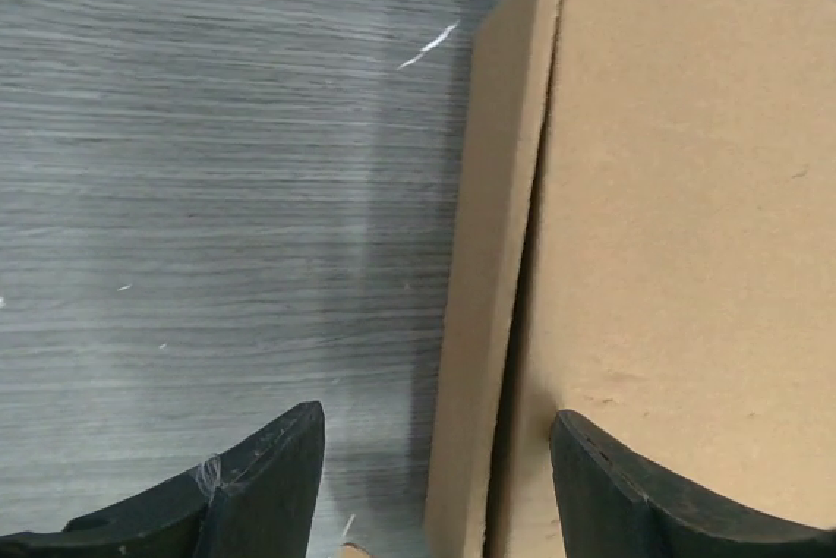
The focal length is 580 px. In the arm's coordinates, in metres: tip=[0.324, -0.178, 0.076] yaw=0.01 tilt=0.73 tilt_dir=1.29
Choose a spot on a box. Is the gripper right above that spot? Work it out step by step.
Box: pixel (681, 223)
Where the gripper would land: (390, 361)
Error right in the image ≈ 0.067 m
Error up in the image ≈ 0.049 m
Image right, in the arm's axes = (cos(yaw), sin(yaw)) = (cos(0.01), sin(0.01)) = (1.000, 0.010)
Image up, in the arm's axes = (-sin(yaw), cos(yaw)) = (-0.010, 1.000)
Move = error right * image right + error up * image up = 0.067 * (1.000, 0.010) + 0.049 * (-0.010, 1.000) = (0.067, 0.050) m
Target = tip + move = (0.324, -0.178) + (0.067, 0.050) = (0.391, -0.128) m
Distance to move = sqrt(0.067^2 + 0.050^2) = 0.084 m
Lined up (within 0.02 m)? 0.084 >= 0.02, so no
